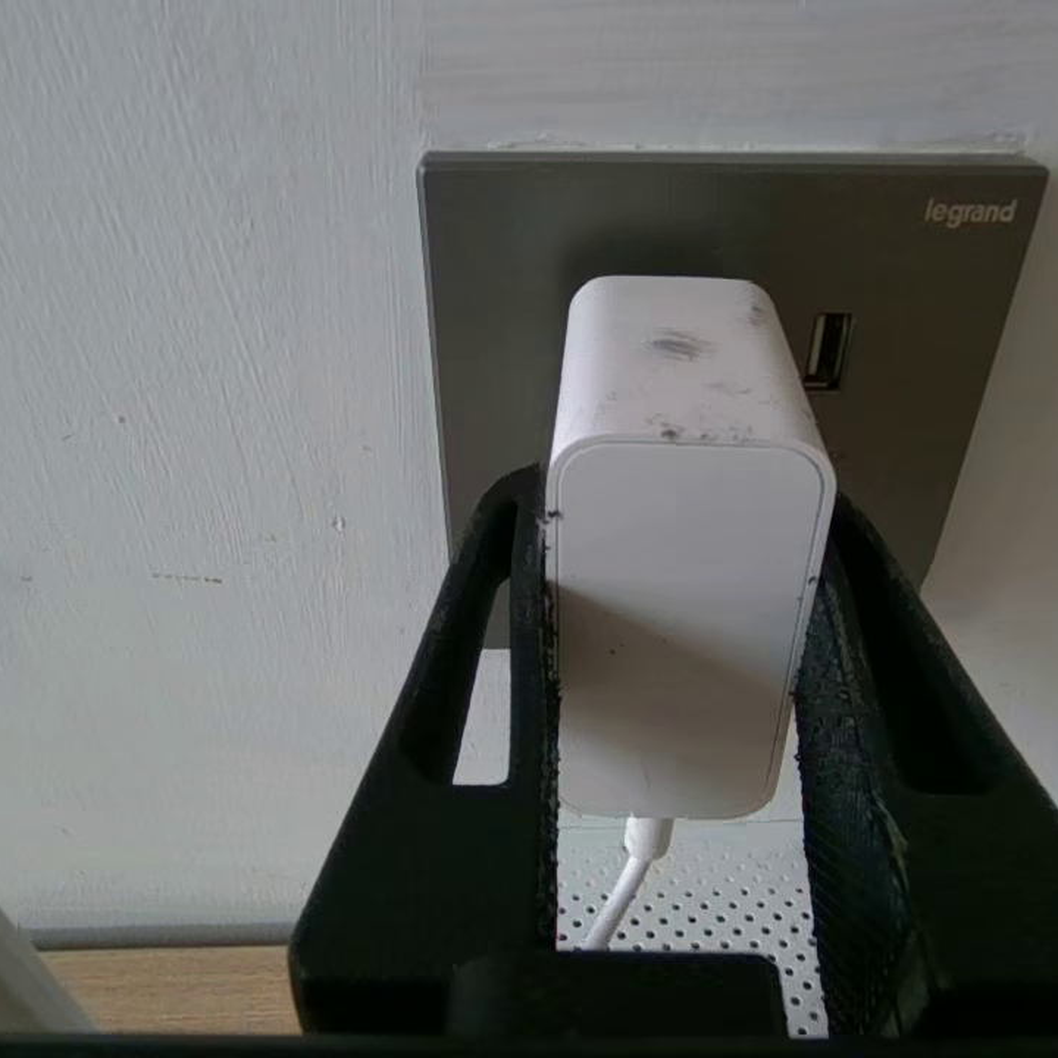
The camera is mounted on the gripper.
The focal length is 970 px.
[request] Tell me the actual length of the small white cube-shaped plastic adapter.
A: 7 cm
B: 5 cm
[reply] A
[request] Would the small white cube-shaped plastic adapter make it through a 1 cm-wide passage?
A: Yes
B: No
[reply] B
[request] Which sits closer to the camera, the square dark-grey wall socket plate or the small white cube-shaped plastic adapter, in this frame?
A: the small white cube-shaped plastic adapter
B: the square dark-grey wall socket plate
[reply] A
